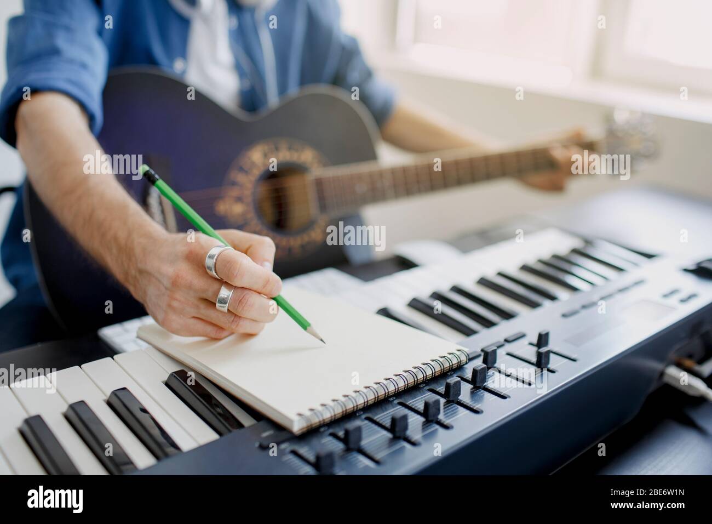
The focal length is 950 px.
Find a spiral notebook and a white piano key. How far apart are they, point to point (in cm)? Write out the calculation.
Spiral notebook: pixel (312, 363), depth ≈ 67.5 cm
White piano key: pixel (123, 380), depth ≈ 66.2 cm
Difference in the image plane ≈ 13.2 cm
Depth difference = 67.5 − 66.2 = 1.3 cm
Total distance = √(difference in the image plane² + depth difference²) = √(13.2² + 1.3²) = 13.3 cm
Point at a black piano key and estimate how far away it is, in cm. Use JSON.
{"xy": [202, 402], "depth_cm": 63.9}
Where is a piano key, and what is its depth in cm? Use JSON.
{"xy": [204, 383], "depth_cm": 66.3}
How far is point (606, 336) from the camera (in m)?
0.735
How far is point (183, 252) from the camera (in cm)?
73.0
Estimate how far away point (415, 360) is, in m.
0.676
